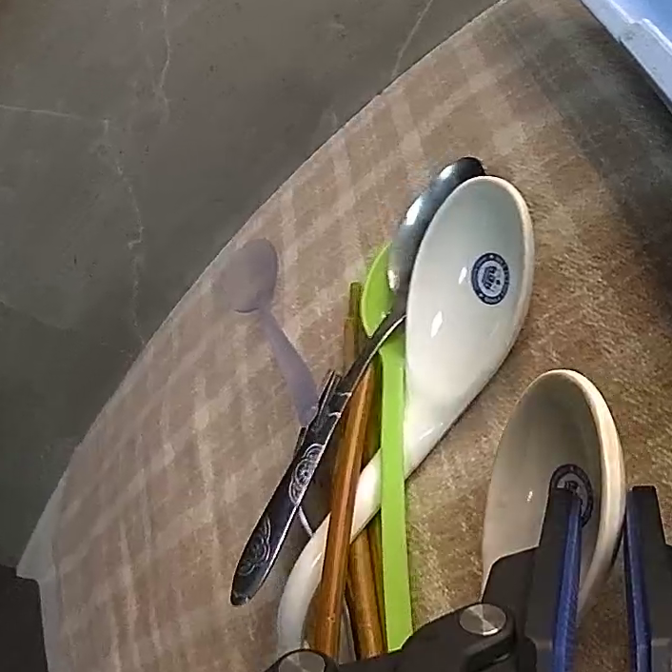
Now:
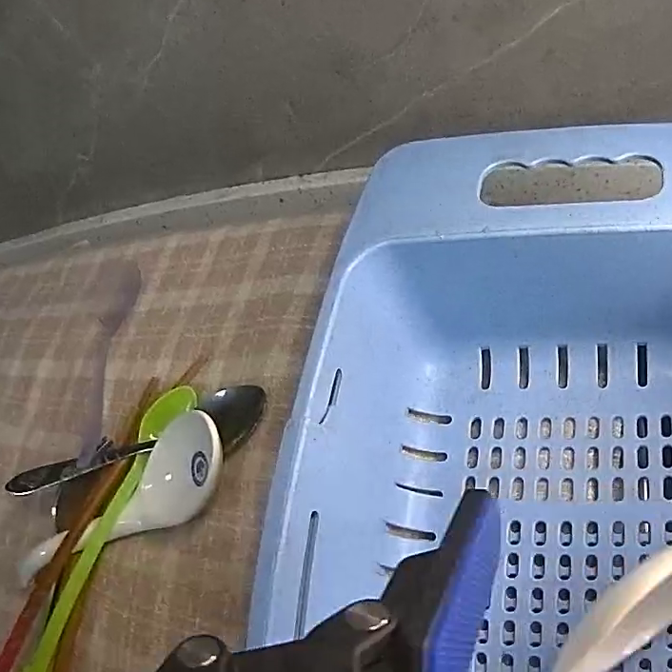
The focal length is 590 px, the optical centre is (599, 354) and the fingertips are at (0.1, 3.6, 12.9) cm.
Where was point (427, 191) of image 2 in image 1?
out of view
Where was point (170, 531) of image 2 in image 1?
[483, 402]
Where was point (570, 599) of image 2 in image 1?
out of view
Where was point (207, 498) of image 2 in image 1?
[525, 307]
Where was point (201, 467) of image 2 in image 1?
[492, 274]
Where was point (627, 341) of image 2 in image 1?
out of view
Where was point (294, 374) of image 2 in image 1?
[541, 128]
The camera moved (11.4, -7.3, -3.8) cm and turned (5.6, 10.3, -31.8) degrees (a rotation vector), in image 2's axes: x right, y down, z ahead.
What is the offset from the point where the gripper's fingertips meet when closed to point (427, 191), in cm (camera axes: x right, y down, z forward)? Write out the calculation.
Match in image 1: out of view, so can't triangulate
Depth by eye ≈ 21.2 cm
Right of the camera ≈ -6.5 cm
Down from the camera ≈ -6.2 cm
From the fingertips = (right, down, depth) - fingertips = (-6.5, -6.2, 21.2) - (0.1, 3.6, 12.9) = (-6.6, -9.8, 8.3) cm
Would the fingertips close on that exact spot? no
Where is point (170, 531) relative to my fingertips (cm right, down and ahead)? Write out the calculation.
Match in image 1: (483, 402)
Lens distortion: too large to triangulate
Depth by eye ≈ 19.2 cm
Right of the camera ≈ -18.1 cm
Down from the camera ≈ 7.5 cm
From the fingertips = (right, down, depth) - fingertips = (-18.1, 7.5, 19.2) - (0.1, 3.6, 12.9) = (-18.2, 3.9, 6.3) cm
Would the fingertips close on that exact spot? no
